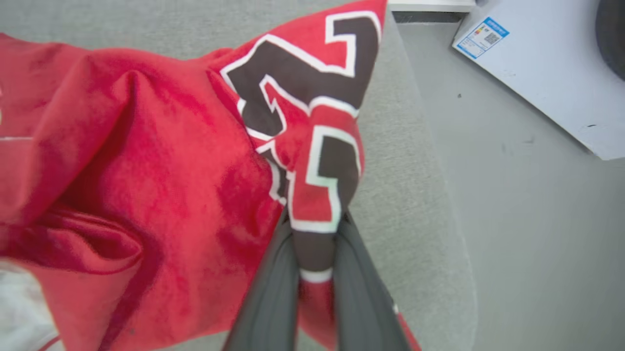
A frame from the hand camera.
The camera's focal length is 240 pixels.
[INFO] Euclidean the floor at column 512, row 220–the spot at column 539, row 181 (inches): 5.8
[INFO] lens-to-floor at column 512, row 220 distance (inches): 23.2
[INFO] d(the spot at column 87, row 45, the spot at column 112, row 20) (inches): 0.9
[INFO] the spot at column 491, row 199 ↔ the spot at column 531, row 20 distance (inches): 16.3
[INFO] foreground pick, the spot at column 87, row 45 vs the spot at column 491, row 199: spot at column 87, row 45
